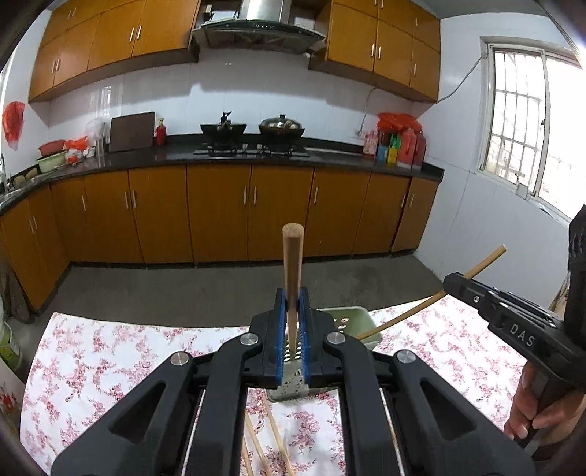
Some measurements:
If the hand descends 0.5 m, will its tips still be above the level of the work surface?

no

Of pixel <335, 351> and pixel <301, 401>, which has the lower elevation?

pixel <301, 401>

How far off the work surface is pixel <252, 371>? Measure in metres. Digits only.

0.274

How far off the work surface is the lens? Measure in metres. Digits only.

0.348

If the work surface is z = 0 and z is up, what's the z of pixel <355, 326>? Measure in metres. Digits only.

0.117

